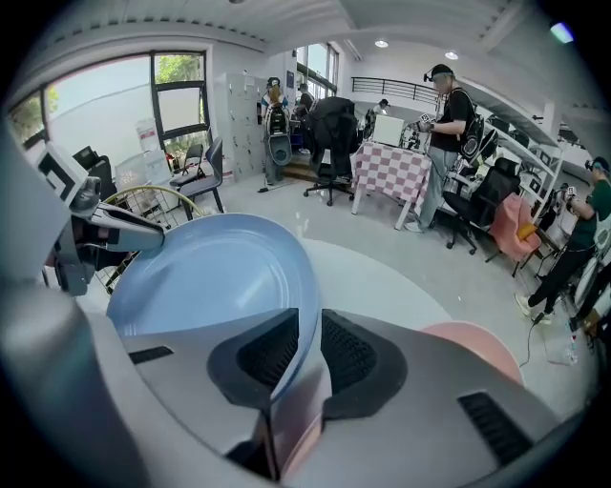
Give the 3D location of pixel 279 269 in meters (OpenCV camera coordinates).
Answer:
(-0.030, 0.031, 0.145)

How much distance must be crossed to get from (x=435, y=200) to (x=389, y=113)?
6.722 metres

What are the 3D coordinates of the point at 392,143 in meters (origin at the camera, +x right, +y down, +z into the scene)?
(0.758, -0.859, 1.053)

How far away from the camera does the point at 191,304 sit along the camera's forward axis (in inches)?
5.28

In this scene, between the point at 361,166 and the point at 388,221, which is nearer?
the point at 361,166

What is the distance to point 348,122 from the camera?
3.536ft

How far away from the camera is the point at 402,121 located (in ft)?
2.981

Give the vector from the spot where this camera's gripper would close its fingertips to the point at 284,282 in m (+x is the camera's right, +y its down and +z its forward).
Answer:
(-0.017, -0.010, 0.032)

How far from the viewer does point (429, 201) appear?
1130 mm

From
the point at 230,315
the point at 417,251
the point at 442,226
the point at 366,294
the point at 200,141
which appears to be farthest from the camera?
the point at 200,141

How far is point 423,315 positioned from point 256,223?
0.224 m

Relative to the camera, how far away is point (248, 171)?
2392 mm

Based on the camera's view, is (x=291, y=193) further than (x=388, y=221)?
Yes

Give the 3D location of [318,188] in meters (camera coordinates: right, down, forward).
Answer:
(0.130, -0.658, 1.816)

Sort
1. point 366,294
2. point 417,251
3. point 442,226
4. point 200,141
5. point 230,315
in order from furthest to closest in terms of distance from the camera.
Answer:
point 200,141, point 442,226, point 417,251, point 366,294, point 230,315

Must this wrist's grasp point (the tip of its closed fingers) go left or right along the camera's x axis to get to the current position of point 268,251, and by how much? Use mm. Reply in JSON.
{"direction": "left", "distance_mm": 36}

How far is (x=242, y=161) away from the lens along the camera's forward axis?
7.251 ft

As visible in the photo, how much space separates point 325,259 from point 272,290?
8.6 cm

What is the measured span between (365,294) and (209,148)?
1707mm

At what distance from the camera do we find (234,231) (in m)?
0.167

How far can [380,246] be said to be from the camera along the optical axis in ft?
3.842

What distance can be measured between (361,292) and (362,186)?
4.412 feet

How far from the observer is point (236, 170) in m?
2.181

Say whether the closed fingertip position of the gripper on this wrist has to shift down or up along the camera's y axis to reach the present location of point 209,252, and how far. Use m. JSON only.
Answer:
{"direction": "up", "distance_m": 0.037}

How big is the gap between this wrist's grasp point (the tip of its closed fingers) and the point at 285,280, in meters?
0.037

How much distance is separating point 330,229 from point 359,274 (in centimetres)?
117.2

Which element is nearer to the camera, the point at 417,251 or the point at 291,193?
the point at 417,251
